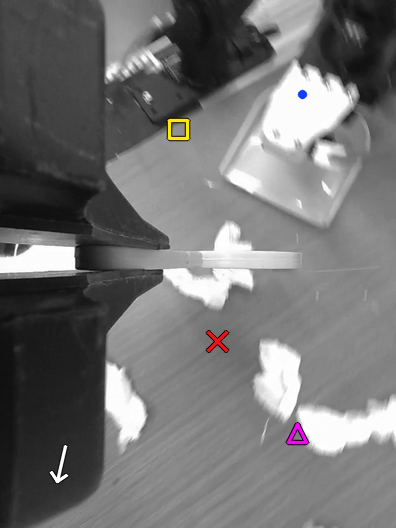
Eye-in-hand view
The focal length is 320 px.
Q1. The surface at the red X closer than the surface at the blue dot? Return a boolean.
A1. False

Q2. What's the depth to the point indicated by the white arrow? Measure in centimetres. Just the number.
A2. 3.1

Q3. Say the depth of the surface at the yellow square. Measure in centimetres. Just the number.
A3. 42.8

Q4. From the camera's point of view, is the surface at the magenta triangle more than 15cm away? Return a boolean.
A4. True

